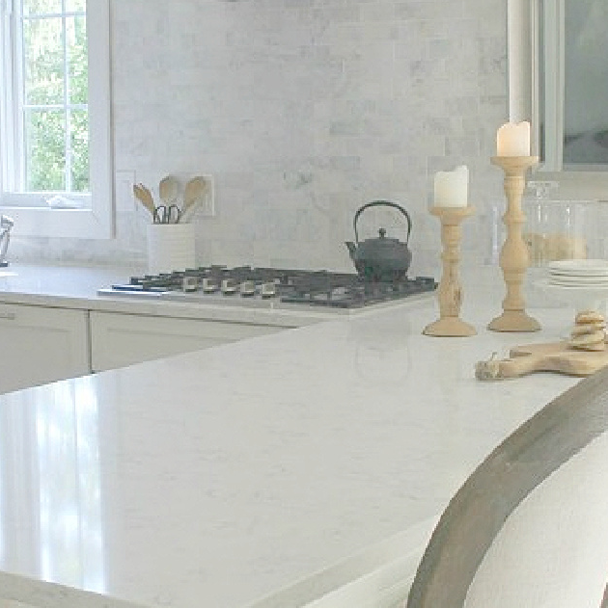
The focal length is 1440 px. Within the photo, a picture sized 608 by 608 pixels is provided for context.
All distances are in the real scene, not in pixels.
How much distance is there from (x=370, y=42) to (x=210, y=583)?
3.09 meters

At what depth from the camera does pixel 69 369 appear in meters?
4.07

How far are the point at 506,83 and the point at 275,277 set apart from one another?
84cm

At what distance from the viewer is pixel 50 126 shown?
5.17 meters

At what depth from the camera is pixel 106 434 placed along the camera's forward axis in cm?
205

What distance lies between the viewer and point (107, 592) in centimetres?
133

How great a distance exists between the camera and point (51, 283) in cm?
440

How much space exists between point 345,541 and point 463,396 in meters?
0.89

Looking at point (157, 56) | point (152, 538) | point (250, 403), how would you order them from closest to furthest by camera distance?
point (152, 538) → point (250, 403) → point (157, 56)

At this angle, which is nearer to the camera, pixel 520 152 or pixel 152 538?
pixel 152 538

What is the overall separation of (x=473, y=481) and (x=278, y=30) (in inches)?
130

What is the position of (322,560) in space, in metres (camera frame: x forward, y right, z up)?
(1.43, 0.02, -0.25)

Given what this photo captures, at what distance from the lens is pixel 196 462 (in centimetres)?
187

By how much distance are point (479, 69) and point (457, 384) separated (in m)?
1.76

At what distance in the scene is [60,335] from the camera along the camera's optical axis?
13.4 feet

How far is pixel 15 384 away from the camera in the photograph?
419cm

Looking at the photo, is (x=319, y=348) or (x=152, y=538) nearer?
(x=152, y=538)

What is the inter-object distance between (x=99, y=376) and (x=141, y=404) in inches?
12.4

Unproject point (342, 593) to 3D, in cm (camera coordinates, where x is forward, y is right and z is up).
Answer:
(215, 6, -43)

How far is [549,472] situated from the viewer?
52.0 inches

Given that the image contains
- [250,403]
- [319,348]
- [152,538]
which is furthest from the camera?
[319,348]

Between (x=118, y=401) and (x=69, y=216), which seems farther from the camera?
(x=69, y=216)

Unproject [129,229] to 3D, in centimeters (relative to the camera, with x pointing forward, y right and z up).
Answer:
(484, -59, 25)
